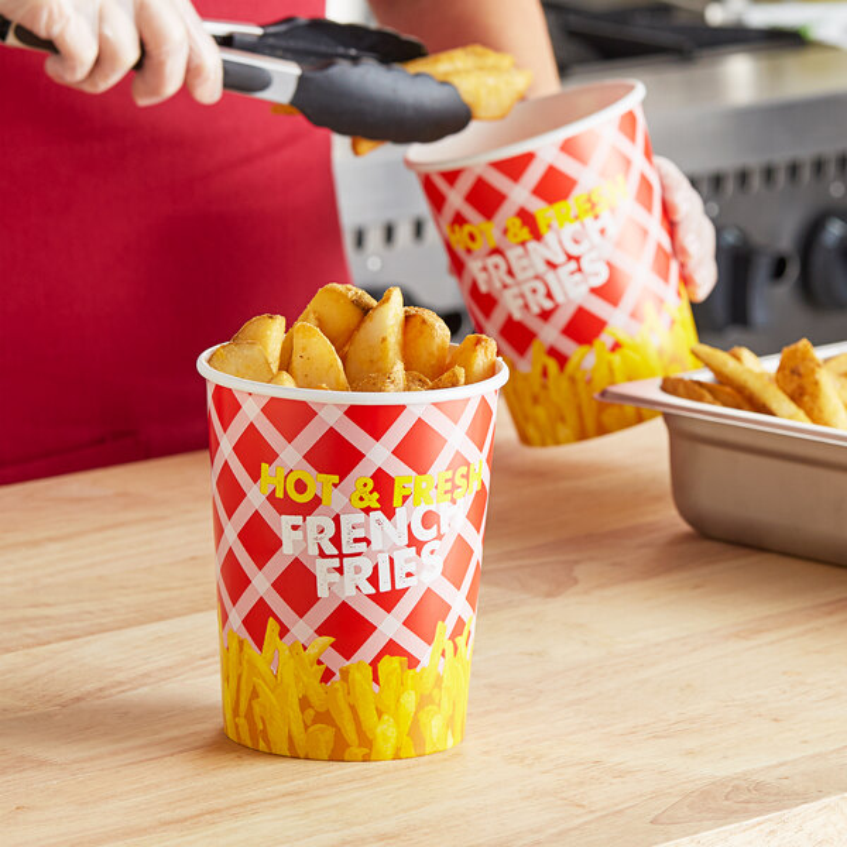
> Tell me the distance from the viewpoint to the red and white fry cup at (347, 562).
858 mm.
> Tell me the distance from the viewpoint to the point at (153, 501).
1206 mm.
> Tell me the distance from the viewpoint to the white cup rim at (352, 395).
841 mm.
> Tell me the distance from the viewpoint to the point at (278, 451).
853 mm.
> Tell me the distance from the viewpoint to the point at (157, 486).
1236 mm.
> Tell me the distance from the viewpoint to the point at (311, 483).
851 mm.
